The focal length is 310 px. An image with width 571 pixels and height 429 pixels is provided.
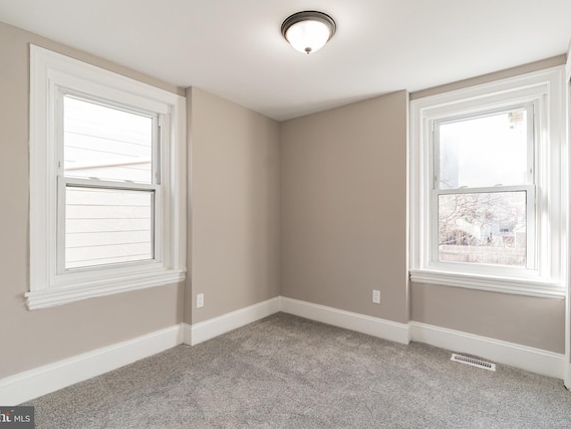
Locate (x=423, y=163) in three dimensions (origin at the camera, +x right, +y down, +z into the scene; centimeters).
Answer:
(131, -48, 293)

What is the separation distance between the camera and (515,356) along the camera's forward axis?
2415 mm

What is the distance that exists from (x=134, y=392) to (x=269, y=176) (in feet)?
8.09

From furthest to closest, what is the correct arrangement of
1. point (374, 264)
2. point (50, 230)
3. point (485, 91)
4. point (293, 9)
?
point (374, 264)
point (485, 91)
point (50, 230)
point (293, 9)

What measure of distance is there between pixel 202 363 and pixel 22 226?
1.58 m

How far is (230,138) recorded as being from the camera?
127 inches

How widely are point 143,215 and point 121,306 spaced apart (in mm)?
767

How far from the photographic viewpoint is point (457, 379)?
2.23 metres

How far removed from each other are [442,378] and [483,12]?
2392mm

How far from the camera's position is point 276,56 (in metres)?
2.30

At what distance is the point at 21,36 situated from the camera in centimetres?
196

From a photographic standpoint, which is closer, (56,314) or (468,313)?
(56,314)

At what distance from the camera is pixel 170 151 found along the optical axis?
2813 millimetres

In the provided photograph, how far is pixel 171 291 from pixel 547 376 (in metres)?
3.04

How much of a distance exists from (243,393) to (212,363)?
1.66 ft

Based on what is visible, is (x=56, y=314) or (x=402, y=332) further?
(x=402, y=332)

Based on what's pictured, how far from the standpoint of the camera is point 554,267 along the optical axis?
91.0 inches

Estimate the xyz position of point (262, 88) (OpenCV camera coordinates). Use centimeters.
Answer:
(-22, -117, 290)

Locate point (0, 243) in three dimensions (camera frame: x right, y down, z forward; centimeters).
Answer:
(-172, 18, 188)

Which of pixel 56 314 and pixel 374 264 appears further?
pixel 374 264

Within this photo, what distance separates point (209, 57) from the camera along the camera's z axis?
2325 millimetres

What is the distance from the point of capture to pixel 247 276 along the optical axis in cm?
342

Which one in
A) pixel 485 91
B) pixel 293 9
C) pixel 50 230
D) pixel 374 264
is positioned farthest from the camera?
pixel 374 264
